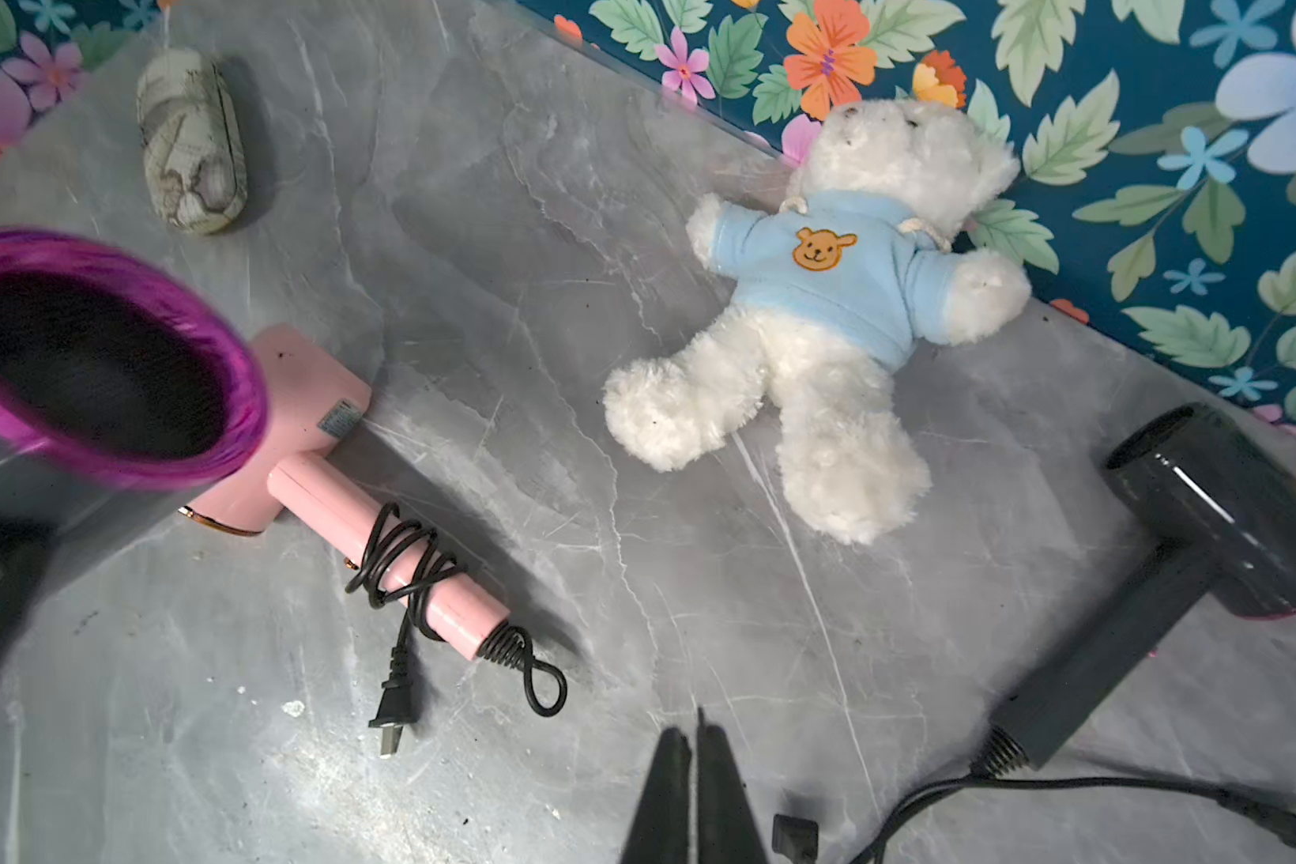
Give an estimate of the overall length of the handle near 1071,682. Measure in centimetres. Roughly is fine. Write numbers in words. Sixteen centimetres.
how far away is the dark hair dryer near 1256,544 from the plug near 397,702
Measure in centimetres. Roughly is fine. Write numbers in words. Fifty-one centimetres.
